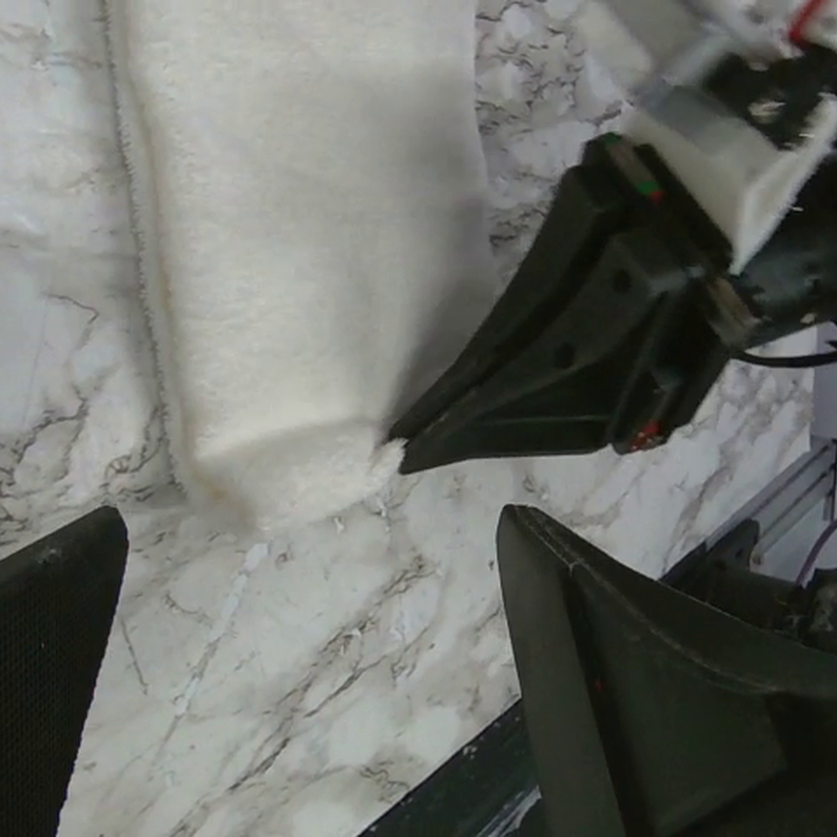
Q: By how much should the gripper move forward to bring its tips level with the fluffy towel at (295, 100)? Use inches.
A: Along the gripper's pointing direction, the fluffy towel at (295, 100) lies ahead of the fingertips by 6.6 in.
